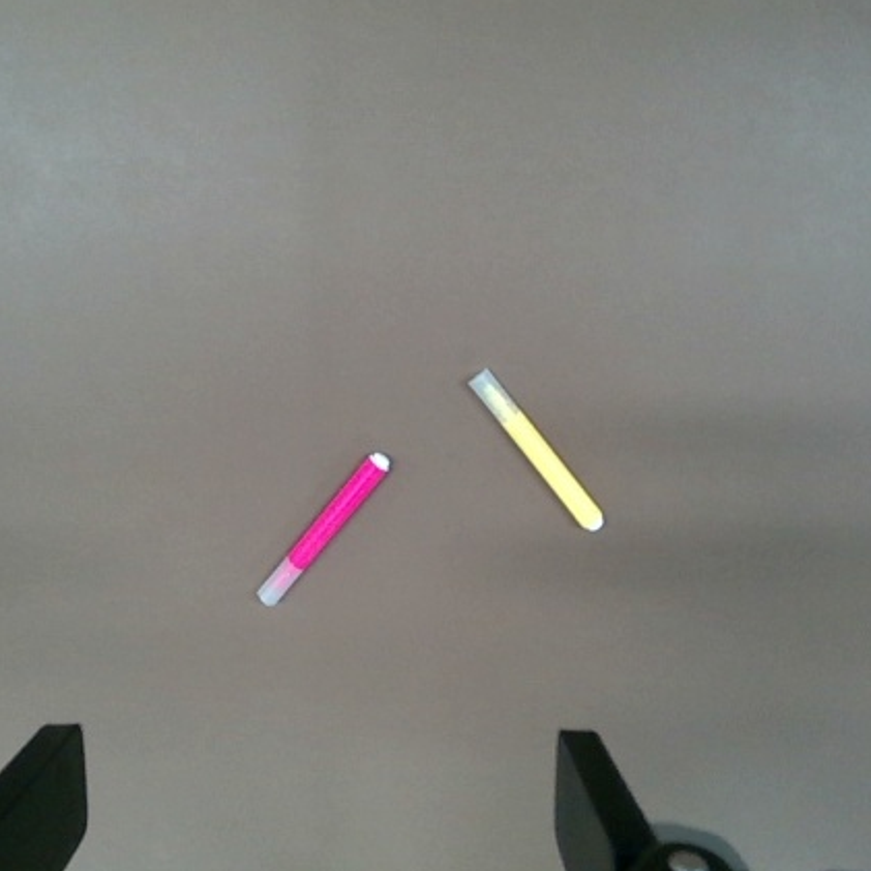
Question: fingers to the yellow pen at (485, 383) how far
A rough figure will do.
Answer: 38 cm

